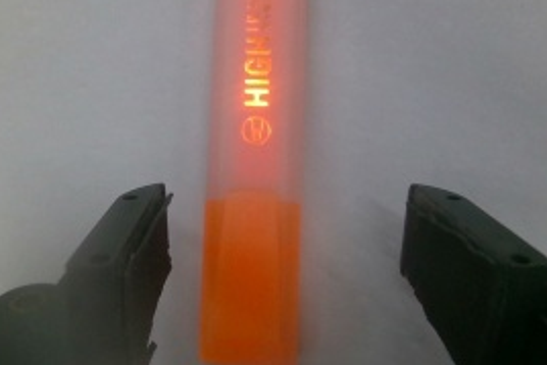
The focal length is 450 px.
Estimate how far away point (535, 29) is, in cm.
12.2
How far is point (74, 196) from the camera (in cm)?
12.6
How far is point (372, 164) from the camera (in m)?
0.12
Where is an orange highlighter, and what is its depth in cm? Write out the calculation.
Location: (254, 147)
Opposite edges: (209, 154), (299, 156)
Apparent size = sqrt((299 - 209)^2 + (156 - 154)^2) = 90 px
Actual size: about 2.4 cm
Distance from the camera = focal length * actual size / apparent size = 450 * 2.4 / 90 = 12.0 cm
